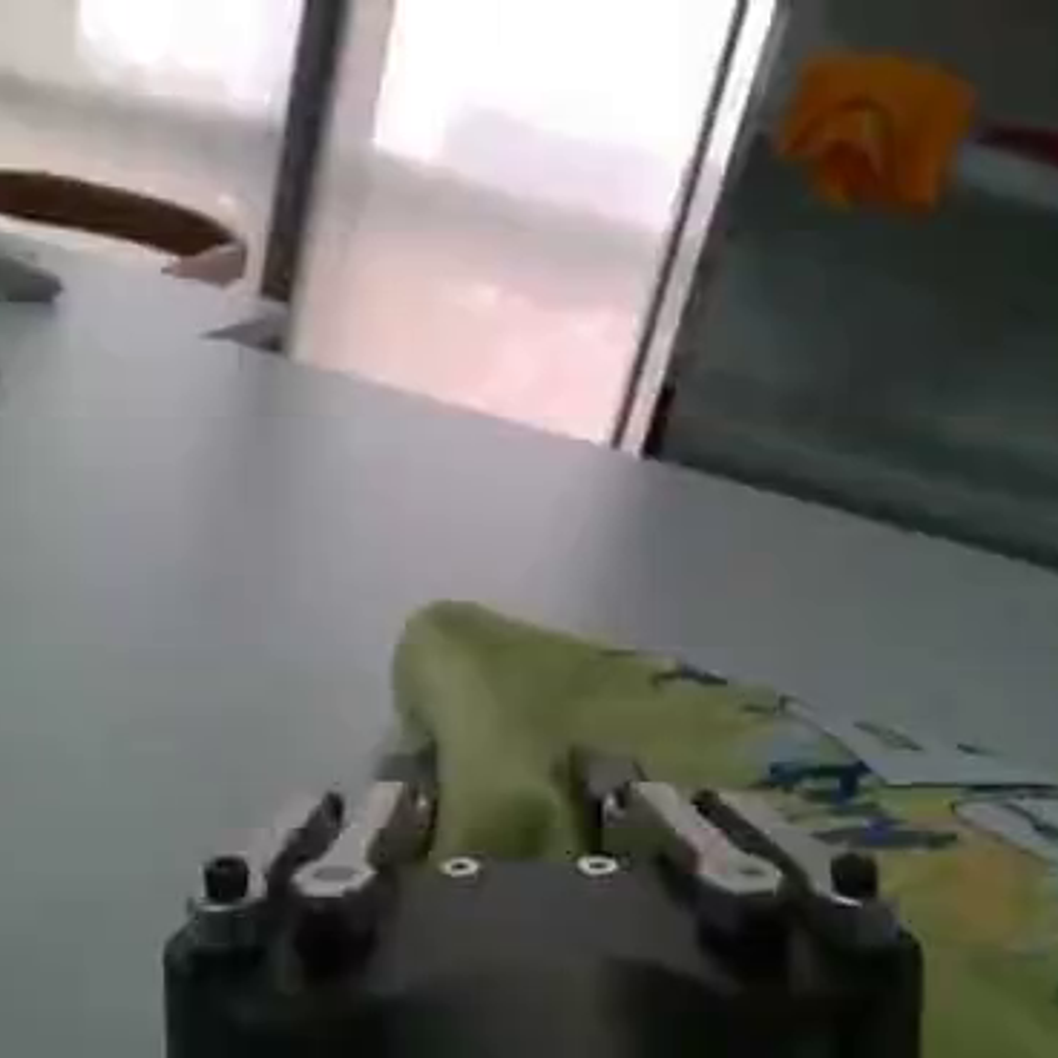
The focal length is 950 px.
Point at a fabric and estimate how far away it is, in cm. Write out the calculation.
Pixel: (875, 119)
Opposite edges: (794, 99), (949, 160)
Size in the image = sqrt((949 - 794)**2 + (160 - 99)**2) = 167 px
Physical size ~ 17.7 cm
Distance from the camera = focal length * physical size / size in the image = 950 * 17.7 / 167 = 100.7 cm
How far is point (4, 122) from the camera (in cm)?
181.5
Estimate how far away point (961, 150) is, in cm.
102.8
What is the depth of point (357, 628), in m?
0.315
